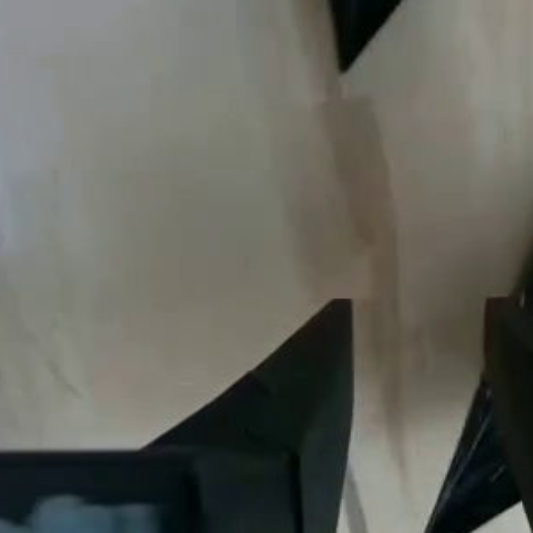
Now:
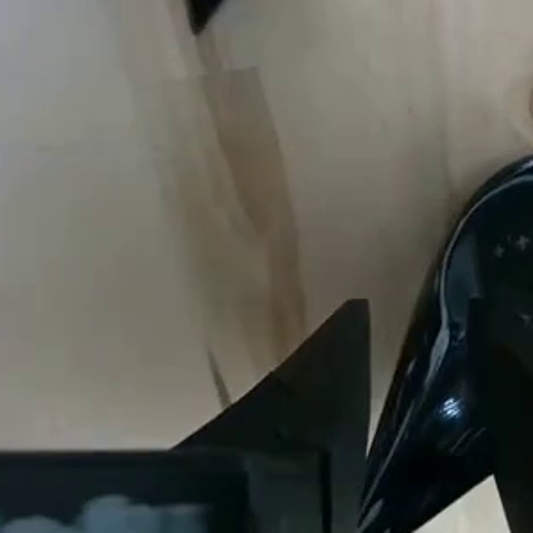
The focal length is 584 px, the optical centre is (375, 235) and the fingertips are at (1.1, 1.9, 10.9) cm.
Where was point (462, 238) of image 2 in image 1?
out of view
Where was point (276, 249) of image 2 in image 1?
[379, 267]
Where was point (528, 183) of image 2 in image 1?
out of view
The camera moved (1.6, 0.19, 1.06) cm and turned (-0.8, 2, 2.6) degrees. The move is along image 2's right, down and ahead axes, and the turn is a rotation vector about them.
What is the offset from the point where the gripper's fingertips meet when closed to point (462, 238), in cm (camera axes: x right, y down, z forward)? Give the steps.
Match in image 1: out of view, so can't triangulate
Depth ≈ 11.7 cm
Right of the camera = (x − centre x) × depth / focal length = (462 − 375) × 11.7 / 584 = 1.7 cm
Down from the camera = (y − centre y) × depth / focal length = (238 − 235) × 11.7 / 584 = 0.1 cm
From the fingertips = (right, down, depth) − fingertips = (1.7, 0.1, 11.7) − (1.1, 1.9, 10.9) = (0.6, -1.8, 0.8) cm
Between the fingers? maybe
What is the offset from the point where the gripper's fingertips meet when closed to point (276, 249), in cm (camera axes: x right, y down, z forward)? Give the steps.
Match in image 1: (379, 267)
Lens distortion: small
With the camera's turn undone = (379, 267) rotated by (0.8, -2, -2.6) degrees = (360, 259)
Shift in x = 360 − 276 = 84 px
Pixels from centre = 360 − 375 = -15 px
Depth = (focal length × move right − pixels from centre × move ahead) / shift = (584 × 1.6 − (-15) × 1.06) / 84 = (934.4 − (-15.9)) / 84 = 950.3 / 84 = 11.3 cm
Right of the camera = (x − centre x) × depth / focal length = (276 − 375) × 11.3 / 584 = -1.9 cm
Down from the camera = (y − centre y) × depth / focal length = (249 − 235) × 11.3 / 584 = 0.3 cm
From the fingertips = (right, down, depth) − fingertips = (-1.9, 0.3, 11.3) − (1.1, 1.9, 10.9) = (-3.0, -1.6, 0.4) cm
Between the fingers? maybe
